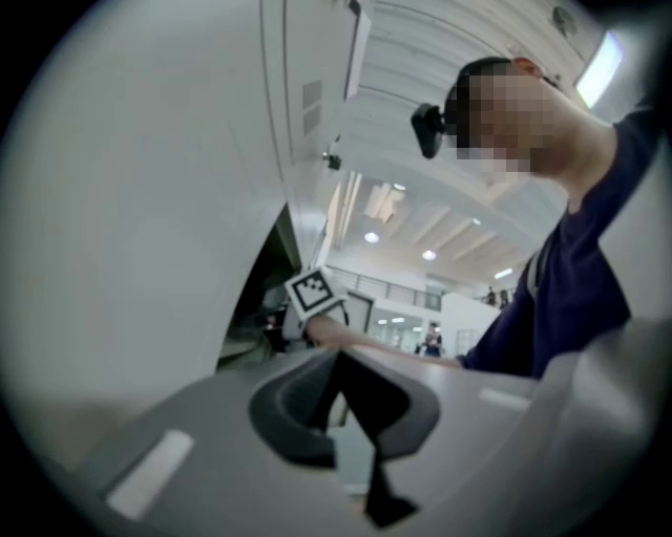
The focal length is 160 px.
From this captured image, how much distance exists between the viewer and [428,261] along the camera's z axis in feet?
17.961

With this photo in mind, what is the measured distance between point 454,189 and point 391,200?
9.908 ft

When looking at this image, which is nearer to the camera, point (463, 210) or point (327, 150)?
point (327, 150)

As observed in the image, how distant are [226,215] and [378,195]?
4589 millimetres

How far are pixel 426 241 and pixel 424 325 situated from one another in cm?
294.2

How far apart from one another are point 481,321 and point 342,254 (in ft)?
18.205

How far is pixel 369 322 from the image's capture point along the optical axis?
0.489 m

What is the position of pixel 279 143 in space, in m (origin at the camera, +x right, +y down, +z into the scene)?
(-0.056, -0.123, 0.127)

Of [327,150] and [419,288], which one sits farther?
[419,288]

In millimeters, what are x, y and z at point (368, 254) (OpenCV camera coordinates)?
(1159, -507, 5872)

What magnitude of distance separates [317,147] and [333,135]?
0.361ft

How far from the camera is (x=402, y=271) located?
5.743 meters

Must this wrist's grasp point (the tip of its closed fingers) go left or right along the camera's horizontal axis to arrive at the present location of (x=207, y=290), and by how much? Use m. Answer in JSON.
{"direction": "left", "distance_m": 0.102}

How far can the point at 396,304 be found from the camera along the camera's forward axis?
17.832 ft

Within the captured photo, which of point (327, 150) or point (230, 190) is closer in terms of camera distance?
point (230, 190)

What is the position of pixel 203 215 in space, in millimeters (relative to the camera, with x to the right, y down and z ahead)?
(-81, -32, 77)

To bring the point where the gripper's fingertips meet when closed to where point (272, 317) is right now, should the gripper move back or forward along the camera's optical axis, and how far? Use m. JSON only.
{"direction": "forward", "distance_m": 0.130}

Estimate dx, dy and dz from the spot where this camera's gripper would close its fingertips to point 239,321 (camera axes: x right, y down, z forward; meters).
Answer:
(-0.175, 0.039, 0.129)

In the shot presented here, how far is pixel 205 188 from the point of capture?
2.80 inches

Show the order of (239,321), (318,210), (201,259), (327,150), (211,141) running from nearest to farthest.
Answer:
(211,141) → (201,259) → (239,321) → (327,150) → (318,210)

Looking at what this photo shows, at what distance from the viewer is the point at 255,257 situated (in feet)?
0.519

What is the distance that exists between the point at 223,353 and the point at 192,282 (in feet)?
0.658

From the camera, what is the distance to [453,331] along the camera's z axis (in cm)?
454.4

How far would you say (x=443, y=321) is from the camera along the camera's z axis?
493.5 centimetres

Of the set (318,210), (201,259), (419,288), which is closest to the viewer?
(201,259)

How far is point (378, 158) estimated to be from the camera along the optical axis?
1.266 m

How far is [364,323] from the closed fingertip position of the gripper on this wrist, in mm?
400
